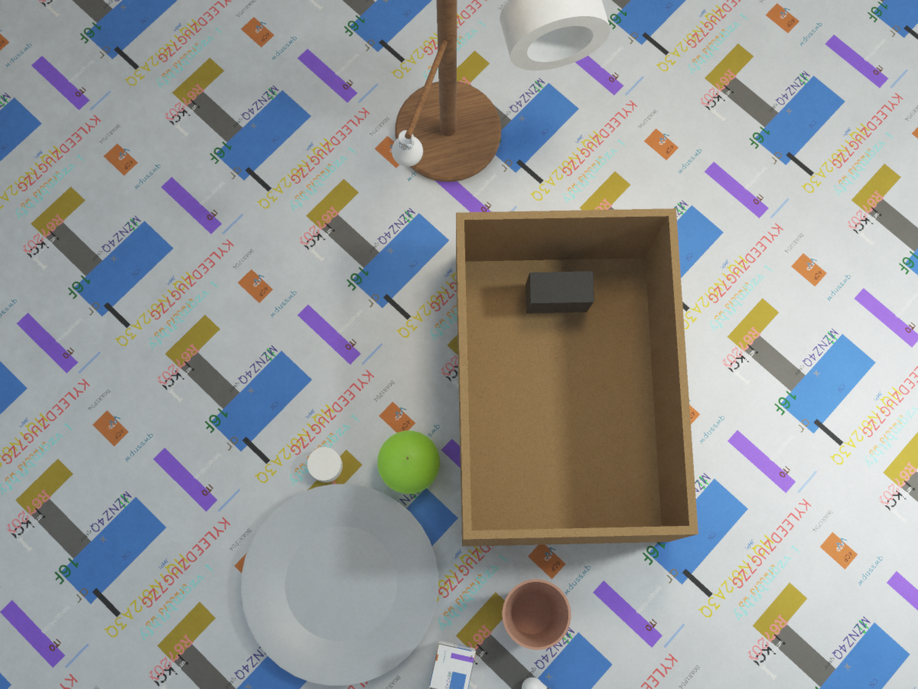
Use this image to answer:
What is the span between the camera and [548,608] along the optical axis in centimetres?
137.9

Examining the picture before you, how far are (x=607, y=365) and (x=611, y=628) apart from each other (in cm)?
33.1

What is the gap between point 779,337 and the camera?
1.461m

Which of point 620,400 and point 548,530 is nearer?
point 548,530

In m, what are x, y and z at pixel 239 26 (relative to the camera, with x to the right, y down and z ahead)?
(-0.306, -0.442, 1.556)

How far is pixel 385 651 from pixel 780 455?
555mm

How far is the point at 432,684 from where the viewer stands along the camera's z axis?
1267 mm

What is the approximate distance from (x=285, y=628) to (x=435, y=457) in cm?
27.8

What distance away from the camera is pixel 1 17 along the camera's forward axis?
1557mm

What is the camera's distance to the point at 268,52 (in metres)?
1.547

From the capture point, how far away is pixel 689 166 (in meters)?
1.513

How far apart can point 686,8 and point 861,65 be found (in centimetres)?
25.4

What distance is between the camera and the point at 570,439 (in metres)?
1.427

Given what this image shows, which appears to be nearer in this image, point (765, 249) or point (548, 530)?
point (548, 530)

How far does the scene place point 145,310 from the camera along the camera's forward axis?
1.464m

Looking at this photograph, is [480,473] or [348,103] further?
[348,103]

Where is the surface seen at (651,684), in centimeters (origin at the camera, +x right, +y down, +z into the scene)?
(23.5, 41.5, 136.3)
